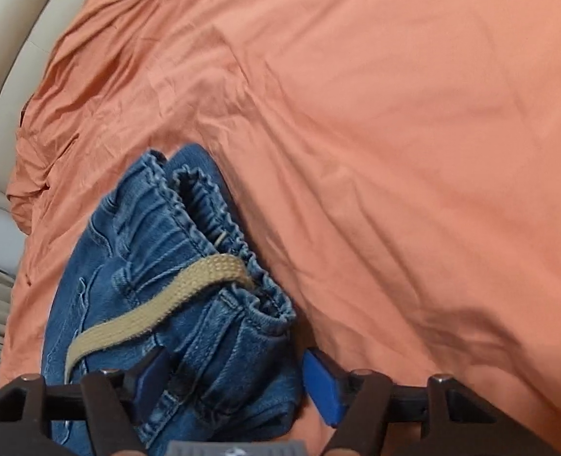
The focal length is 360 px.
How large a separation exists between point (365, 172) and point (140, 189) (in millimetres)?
137

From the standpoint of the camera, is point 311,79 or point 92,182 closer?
point 311,79

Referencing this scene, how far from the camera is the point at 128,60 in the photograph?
2.274 feet

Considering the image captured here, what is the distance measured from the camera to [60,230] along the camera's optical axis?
0.556m

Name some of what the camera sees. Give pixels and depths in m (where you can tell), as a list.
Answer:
- elastic waistband (193,213)
- drawstring (154,310)
- jeans (232,363): 0.121 m

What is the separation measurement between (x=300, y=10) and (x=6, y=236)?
6.056 ft

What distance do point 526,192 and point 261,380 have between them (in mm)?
117

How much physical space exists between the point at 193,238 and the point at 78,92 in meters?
0.871

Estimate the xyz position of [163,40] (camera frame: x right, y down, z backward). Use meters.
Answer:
(-0.194, -0.337, -0.555)

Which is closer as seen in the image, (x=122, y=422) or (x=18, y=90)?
(x=122, y=422)

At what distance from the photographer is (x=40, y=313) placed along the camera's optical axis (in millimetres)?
465

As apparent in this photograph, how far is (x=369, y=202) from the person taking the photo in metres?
0.141

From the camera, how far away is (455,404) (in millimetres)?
78

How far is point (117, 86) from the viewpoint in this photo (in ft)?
2.068

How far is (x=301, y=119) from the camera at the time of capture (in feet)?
0.651

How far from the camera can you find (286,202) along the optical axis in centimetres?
18.1

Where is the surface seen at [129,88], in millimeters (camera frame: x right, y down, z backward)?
(-268, -264, -592)

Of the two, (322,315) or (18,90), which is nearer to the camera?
(322,315)
